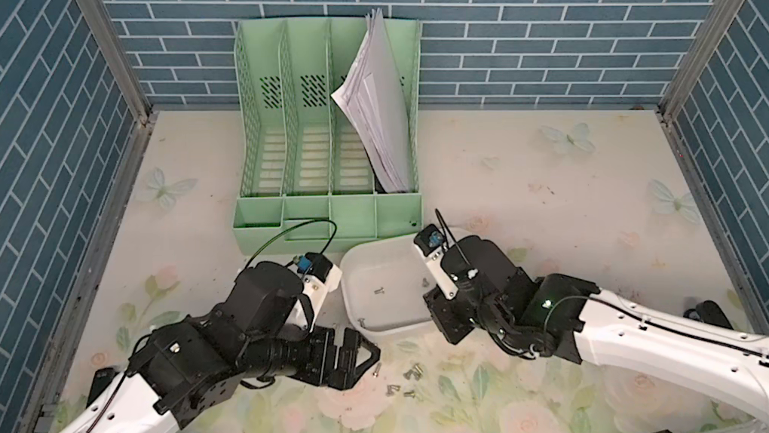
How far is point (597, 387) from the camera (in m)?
0.85
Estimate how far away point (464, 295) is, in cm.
63.5
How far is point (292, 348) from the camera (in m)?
0.62
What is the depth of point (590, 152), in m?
1.17
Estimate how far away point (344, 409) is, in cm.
83.4
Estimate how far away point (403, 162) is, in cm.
109.3
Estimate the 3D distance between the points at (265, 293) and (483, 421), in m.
0.46
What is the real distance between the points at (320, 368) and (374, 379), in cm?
25.7
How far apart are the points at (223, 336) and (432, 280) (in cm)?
47.2
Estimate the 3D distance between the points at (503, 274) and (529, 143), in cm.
60.5
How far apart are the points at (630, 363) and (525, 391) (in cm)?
36.4
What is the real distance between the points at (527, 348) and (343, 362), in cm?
20.6
